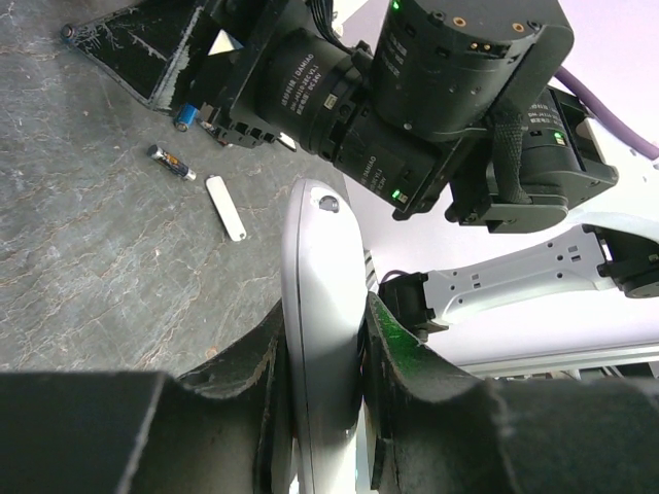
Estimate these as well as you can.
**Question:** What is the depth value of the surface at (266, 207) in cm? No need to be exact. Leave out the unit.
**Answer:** 45

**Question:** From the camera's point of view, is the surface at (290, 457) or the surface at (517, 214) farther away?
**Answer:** surface at (517, 214)

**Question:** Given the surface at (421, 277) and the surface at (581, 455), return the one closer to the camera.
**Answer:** surface at (581, 455)

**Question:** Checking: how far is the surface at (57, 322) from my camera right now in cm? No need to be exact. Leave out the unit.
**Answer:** 20

